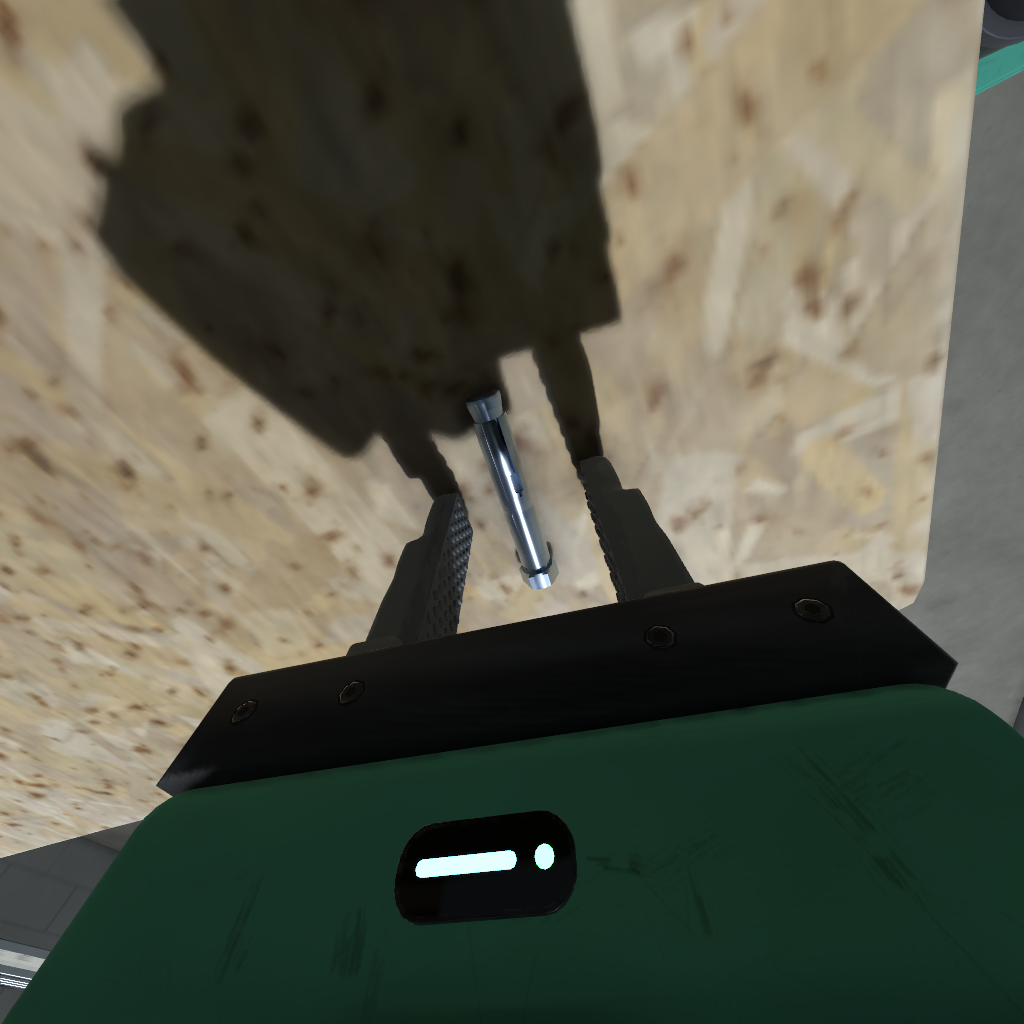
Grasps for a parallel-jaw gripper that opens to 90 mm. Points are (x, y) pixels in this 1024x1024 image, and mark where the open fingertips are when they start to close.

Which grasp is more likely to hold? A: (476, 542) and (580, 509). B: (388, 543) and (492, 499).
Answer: A

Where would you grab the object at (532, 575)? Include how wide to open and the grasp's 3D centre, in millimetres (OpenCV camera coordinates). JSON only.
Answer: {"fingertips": [[473, 502], [559, 482]], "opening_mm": 35, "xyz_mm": [2, -8, 154]}

